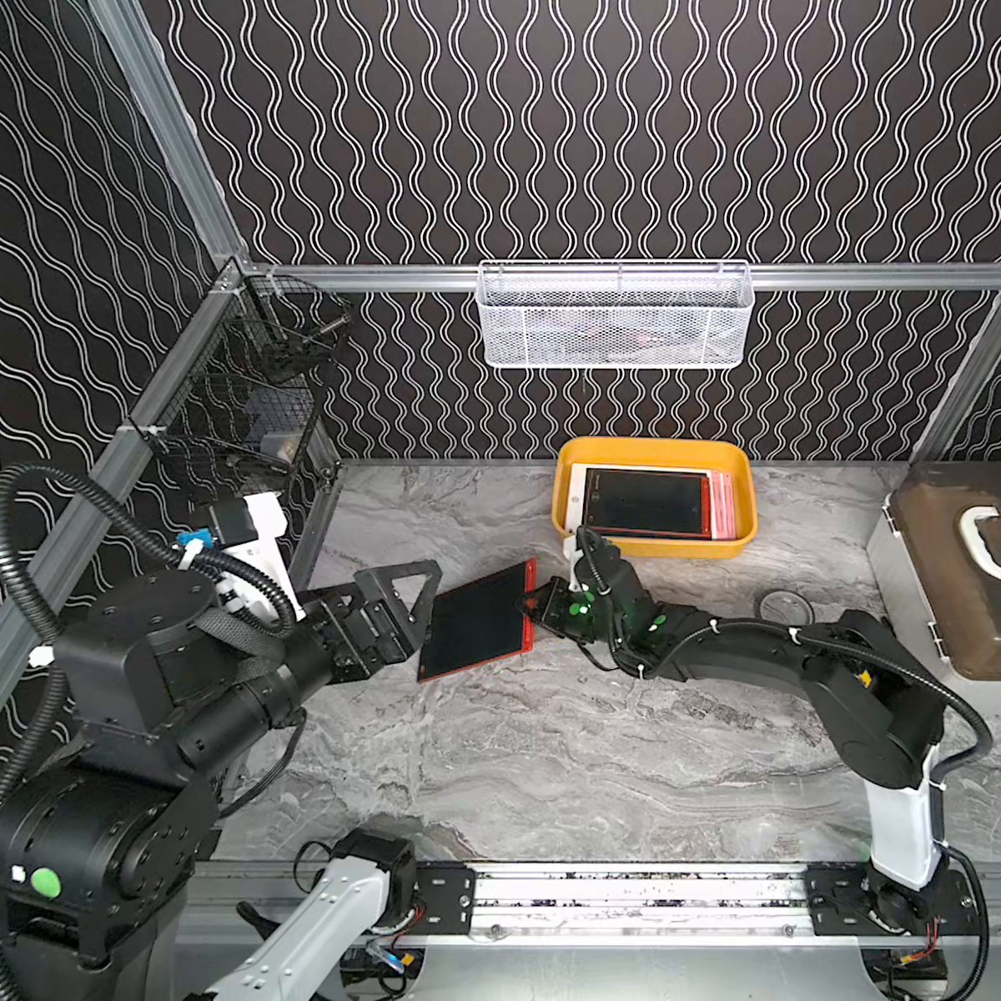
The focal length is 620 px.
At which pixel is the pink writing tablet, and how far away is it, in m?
(724, 512), 1.125 m
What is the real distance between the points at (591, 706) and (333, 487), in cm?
67.7
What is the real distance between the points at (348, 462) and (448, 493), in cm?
24.1
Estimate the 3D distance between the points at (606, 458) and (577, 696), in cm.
47.6
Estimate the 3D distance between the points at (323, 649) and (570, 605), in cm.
39.9
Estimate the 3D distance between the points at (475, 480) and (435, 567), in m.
0.73
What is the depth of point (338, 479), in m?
1.23
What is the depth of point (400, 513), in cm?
115.9
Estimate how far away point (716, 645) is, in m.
0.64
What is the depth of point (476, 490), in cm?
118.4
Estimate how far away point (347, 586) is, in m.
0.53
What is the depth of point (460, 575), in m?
1.07
